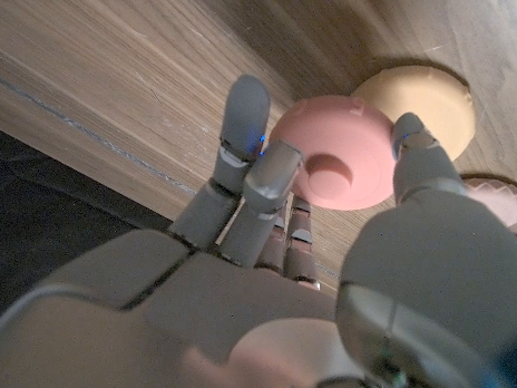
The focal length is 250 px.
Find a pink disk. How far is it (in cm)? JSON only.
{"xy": [337, 165], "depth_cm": 13.1}
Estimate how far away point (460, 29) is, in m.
0.137
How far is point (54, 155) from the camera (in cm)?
53.1
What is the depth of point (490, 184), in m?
0.208
